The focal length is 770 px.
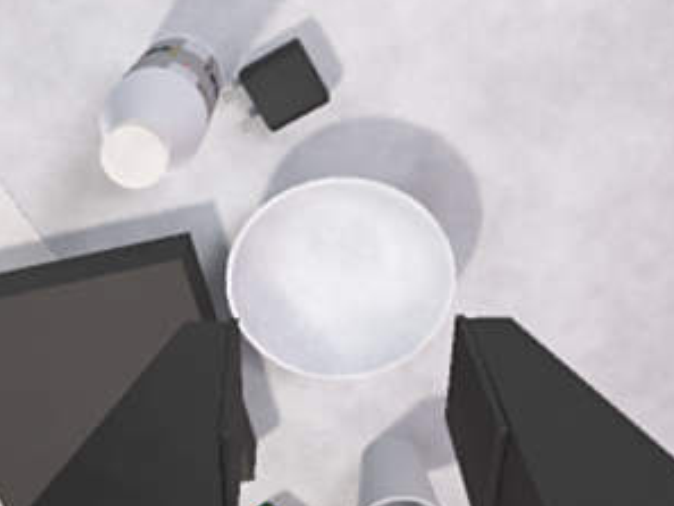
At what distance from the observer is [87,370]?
0.531 meters

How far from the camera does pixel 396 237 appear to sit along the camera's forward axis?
1.761ft

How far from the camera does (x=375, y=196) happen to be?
0.510 meters

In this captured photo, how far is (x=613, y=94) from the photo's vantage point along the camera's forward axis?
19.93 inches

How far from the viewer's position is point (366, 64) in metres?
0.489

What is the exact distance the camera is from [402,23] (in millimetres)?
479

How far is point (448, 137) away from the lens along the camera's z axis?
514 mm

